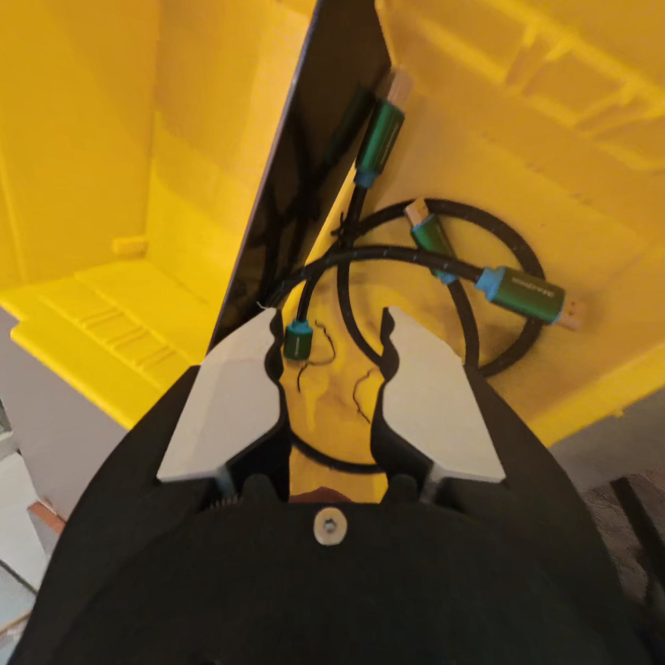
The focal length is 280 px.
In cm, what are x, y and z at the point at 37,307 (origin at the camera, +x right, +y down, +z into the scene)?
(-18.2, -1.5, 17.2)

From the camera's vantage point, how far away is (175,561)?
0.147ft

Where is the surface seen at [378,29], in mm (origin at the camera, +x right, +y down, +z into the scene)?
(14, -95, 87)

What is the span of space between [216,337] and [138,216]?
15.4 cm

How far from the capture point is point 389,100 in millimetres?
116

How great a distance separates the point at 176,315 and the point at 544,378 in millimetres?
234

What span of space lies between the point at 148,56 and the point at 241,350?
0.186 metres

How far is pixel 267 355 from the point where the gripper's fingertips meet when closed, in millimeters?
56

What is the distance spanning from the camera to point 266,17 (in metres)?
0.136

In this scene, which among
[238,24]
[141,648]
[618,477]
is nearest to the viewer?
[141,648]

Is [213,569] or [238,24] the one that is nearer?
[213,569]

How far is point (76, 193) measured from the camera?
0.167 meters

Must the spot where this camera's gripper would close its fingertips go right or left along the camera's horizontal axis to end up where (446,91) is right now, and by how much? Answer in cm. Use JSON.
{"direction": "right", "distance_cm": 4.4}

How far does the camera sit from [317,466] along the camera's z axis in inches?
7.07

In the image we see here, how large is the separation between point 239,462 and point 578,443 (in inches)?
7.99

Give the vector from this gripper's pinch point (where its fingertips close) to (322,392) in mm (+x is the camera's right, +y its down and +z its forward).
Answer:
(-8, 58, 75)

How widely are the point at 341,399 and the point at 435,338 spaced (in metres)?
0.130

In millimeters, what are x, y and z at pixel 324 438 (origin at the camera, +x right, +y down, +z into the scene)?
(-6, 72, 190)

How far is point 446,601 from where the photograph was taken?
0.134ft

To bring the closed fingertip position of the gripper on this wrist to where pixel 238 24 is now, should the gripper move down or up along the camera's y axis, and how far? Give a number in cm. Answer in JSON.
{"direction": "up", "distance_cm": 14.5}

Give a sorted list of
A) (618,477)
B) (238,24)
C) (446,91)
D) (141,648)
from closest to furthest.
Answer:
(141,648) < (446,91) < (238,24) < (618,477)

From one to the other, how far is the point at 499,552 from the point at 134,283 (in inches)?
10.01

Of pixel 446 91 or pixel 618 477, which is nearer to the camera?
pixel 446 91

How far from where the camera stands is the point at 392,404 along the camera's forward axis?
7.7 cm

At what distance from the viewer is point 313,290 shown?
0.618 ft

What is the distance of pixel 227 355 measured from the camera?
0.095 metres
